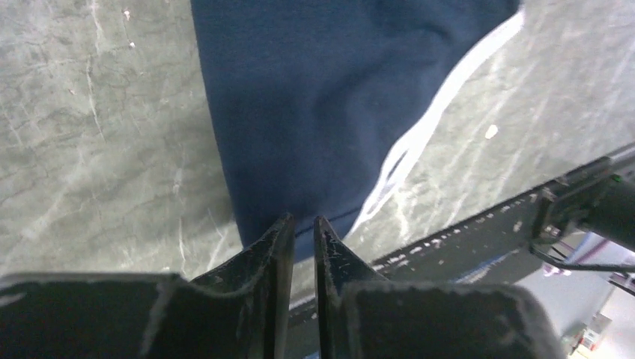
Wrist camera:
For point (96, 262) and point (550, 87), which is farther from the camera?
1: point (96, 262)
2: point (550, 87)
2
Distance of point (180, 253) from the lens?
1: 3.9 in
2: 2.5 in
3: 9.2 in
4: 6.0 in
4
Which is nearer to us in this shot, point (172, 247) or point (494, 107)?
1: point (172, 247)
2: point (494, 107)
1
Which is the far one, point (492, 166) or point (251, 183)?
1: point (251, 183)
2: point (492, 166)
2
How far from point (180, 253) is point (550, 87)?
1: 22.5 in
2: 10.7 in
2
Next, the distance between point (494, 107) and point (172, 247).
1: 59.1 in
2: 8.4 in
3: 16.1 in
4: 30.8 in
2
